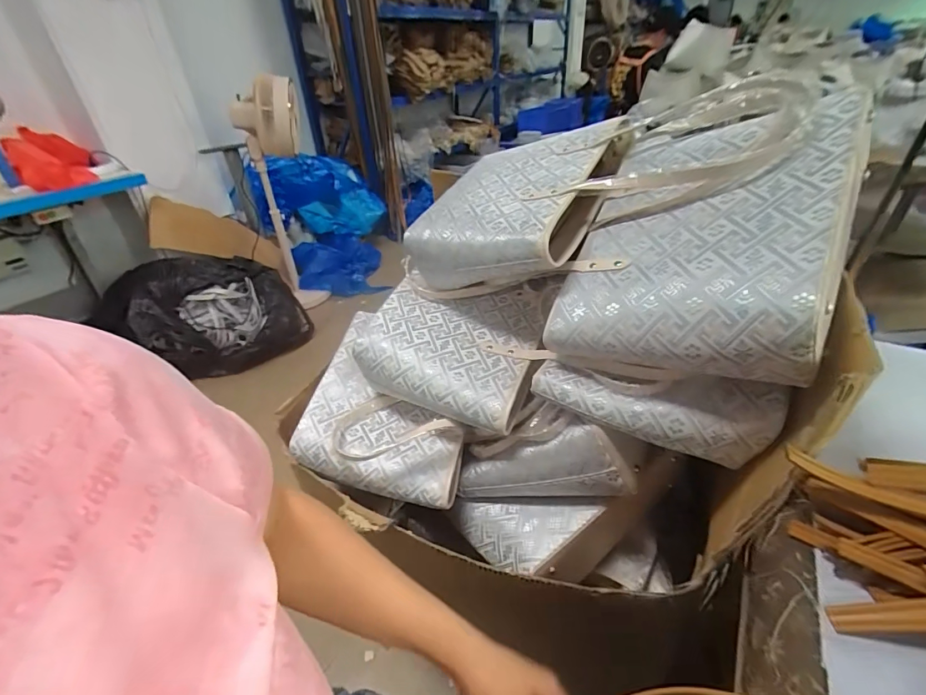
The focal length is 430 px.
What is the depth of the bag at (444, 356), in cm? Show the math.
Edges: (352, 343), (542, 345)
Actual size ≈ 31.4 cm
Apparent size = √((542 − 352)² + (345 − 343)²) = 190 px
Depth = focal length × actual size ÷ apparent size = 430 × 31.4 ÷ 190 = 71.1 cm
